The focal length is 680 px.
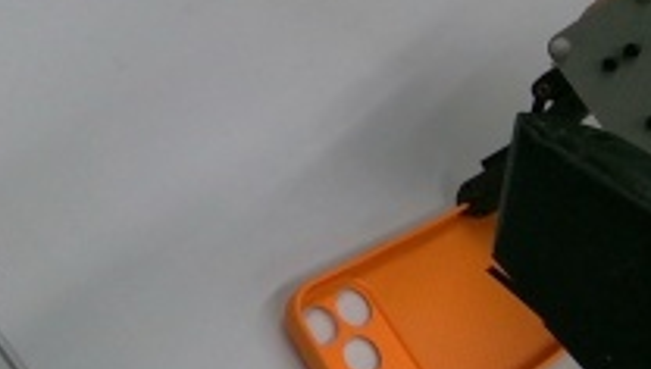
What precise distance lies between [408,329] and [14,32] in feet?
0.72

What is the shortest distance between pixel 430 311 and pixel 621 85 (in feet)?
0.42

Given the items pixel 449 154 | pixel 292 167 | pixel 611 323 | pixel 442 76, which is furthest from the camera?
pixel 442 76

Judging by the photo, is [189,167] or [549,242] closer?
[549,242]

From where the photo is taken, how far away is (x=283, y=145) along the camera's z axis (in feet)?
1.06

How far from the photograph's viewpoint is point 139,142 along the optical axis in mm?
291

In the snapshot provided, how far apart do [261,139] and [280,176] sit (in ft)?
0.07

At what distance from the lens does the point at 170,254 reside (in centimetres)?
27.0

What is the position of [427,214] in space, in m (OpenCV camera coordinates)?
(0.046, 0.014, 0.337)

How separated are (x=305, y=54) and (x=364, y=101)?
1.56 inches

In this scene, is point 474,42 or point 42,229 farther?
point 474,42

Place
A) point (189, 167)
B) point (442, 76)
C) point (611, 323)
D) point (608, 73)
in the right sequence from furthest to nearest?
point (442, 76)
point (189, 167)
point (608, 73)
point (611, 323)

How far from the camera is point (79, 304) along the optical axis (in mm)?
244

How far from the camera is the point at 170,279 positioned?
0.27 meters

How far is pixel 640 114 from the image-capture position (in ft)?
0.71

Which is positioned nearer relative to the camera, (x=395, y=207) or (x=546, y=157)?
(x=546, y=157)

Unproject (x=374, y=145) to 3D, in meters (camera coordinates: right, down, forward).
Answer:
(0.022, -0.020, 0.346)

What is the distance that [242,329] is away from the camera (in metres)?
0.27

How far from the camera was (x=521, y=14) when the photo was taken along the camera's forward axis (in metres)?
0.46

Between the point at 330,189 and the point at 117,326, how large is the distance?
120 mm

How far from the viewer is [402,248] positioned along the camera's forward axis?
0.31 m

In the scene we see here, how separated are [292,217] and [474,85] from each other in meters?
0.15

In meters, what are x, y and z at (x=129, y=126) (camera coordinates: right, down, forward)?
(-0.087, -0.026, 0.293)
